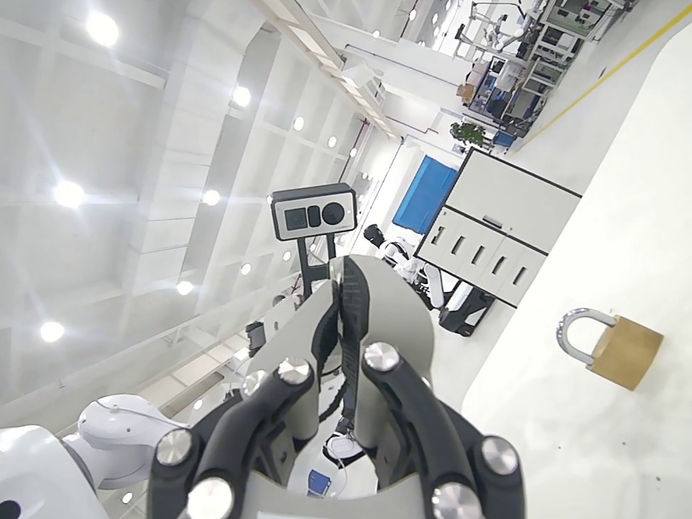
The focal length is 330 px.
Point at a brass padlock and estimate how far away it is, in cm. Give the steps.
Pixel: (626, 347)
Opposite edges: (591, 370), (618, 316)
Apparent size = √((618 - 591)² + (370 - 316)²) = 60 px
Actual size ≈ 4.5 cm
Depth = focal length · actual size / apparent size = 330 · 4.5 / 60 = 24.8 cm
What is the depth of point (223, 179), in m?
5.284
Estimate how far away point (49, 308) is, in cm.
398.1
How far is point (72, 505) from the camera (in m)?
0.372
